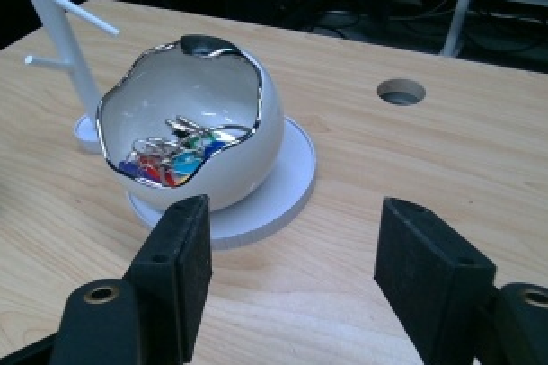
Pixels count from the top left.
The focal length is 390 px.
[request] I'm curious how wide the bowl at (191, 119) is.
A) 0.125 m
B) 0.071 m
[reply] A
